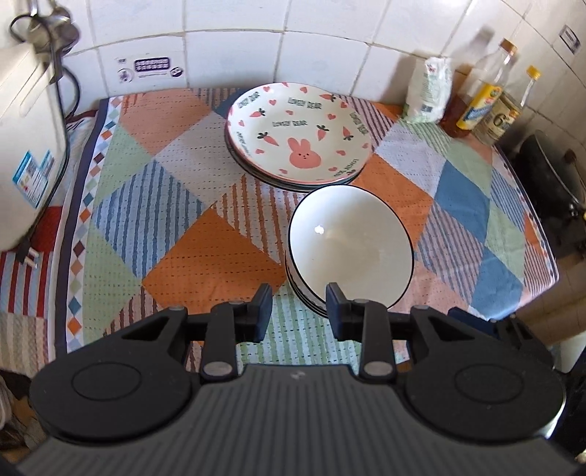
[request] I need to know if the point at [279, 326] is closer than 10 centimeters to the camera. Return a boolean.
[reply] False
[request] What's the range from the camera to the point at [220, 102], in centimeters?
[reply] 40 centimeters.
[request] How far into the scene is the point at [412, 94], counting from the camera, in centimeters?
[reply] 45 centimeters.
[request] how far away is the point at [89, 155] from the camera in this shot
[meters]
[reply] 0.32 meters.
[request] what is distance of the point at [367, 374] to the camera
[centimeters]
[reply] 6 centimeters.
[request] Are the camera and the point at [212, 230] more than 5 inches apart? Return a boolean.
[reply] True
